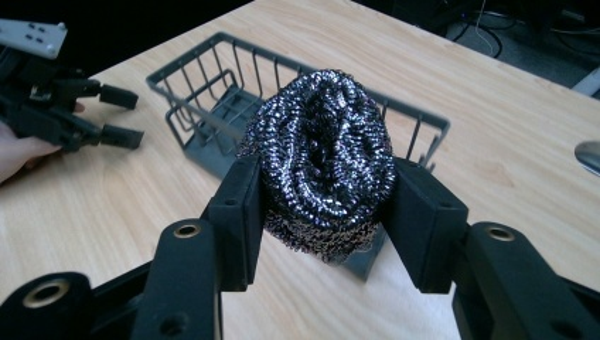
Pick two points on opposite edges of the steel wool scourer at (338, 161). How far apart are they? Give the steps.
Physical size ≈ 4.1 cm
Edge pixels: (266, 190), (390, 141)
Apparent size = √((390 − 266)² + (190 − 141)²) = 133 px
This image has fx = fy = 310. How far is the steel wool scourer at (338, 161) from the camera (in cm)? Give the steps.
Depth = focal length × physical size / apparent size = 310 × 4.1 / 133 = 9.6 cm
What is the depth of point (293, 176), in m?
0.092
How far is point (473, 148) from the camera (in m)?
0.315
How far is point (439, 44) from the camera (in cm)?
42.8
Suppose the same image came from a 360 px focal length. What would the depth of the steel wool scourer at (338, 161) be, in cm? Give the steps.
Depth = focal length × physical size / apparent size = 360 × 4.1 / 133 = 11.1 cm
